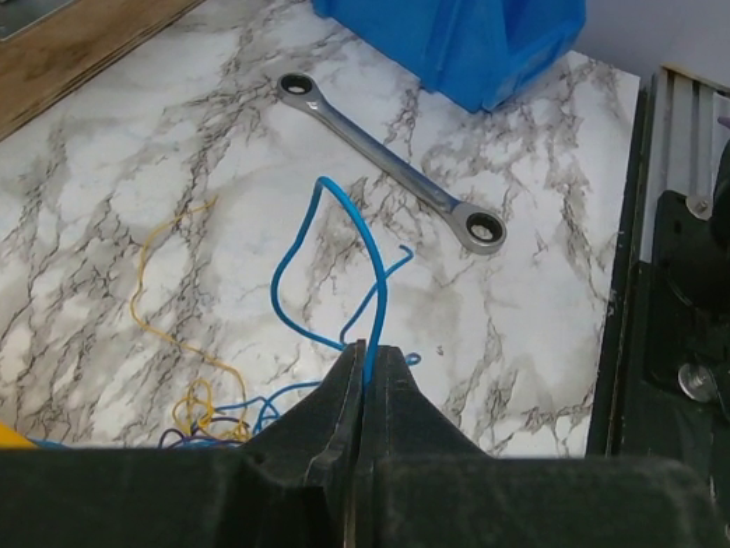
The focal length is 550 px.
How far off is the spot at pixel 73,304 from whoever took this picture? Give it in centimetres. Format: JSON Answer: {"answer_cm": 33.6}
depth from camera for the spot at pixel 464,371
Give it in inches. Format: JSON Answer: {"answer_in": 13.7}
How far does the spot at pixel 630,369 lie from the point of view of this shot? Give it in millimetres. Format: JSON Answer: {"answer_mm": 367}
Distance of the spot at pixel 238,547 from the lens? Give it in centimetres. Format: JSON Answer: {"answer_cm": 4.1}
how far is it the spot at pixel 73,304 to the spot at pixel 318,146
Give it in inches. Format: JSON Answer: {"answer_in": 8.3}
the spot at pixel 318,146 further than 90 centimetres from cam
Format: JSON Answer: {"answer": false}
